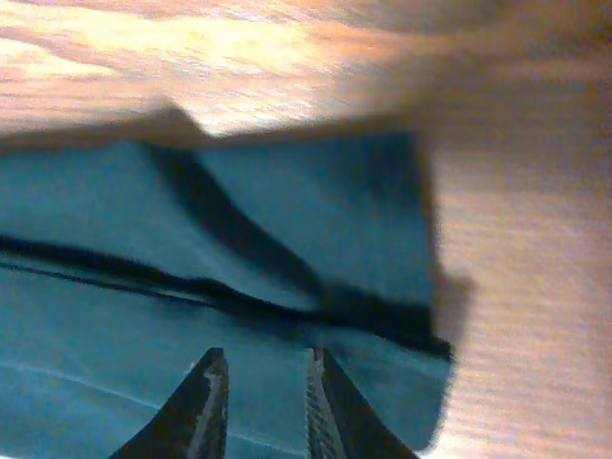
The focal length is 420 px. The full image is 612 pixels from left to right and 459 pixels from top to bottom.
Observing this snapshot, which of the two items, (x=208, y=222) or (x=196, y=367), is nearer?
(x=196, y=367)

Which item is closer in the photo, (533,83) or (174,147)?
(533,83)

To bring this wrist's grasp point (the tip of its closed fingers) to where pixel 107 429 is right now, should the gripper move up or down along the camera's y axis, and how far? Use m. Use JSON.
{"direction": "down", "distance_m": 0.068}

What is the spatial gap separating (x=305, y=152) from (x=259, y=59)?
0.037 metres

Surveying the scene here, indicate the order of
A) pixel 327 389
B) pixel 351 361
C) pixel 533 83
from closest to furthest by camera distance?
pixel 327 389
pixel 533 83
pixel 351 361

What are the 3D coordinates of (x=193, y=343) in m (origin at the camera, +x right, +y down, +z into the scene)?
(-0.047, 0.047, 0.168)

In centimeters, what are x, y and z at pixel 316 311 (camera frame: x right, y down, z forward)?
(0.4, 3.2, 16.3)

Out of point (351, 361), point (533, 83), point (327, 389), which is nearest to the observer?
point (327, 389)

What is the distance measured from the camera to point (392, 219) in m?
0.154

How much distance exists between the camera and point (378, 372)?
0.522 feet

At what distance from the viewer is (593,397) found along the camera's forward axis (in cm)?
16.2

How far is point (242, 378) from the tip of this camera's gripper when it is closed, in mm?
79

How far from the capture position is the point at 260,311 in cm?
16.6

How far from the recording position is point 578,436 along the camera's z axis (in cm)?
16.8

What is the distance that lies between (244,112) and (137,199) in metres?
0.055

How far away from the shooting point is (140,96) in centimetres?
15.8

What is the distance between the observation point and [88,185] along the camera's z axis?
16.4 cm

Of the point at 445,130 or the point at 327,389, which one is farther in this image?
the point at 445,130

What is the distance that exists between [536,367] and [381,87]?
0.119 metres

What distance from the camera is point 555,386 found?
0.536 ft

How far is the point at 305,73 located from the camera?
0.146 m

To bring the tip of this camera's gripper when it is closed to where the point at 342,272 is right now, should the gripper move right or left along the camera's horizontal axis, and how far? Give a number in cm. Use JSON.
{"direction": "right", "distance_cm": 2.3}

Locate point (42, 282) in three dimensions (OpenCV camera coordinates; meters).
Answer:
(-0.117, 0.024, 0.173)

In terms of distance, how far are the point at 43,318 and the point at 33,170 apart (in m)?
0.067

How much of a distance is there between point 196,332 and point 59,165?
0.302 ft

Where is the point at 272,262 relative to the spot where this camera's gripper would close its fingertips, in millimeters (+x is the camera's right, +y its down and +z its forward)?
(-4, -22, 68)

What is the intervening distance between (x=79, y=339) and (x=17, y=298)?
0.119 ft
